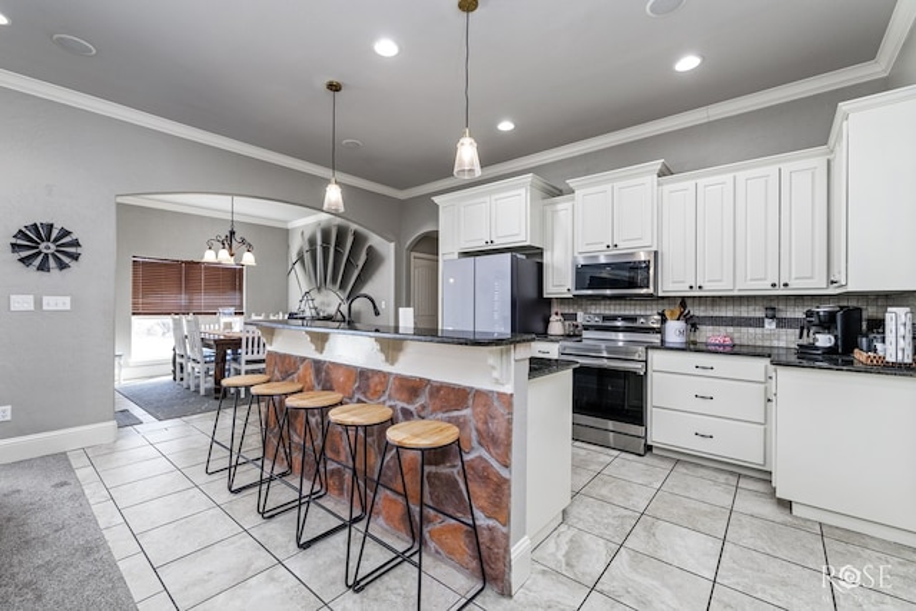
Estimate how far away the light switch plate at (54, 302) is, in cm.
325.6
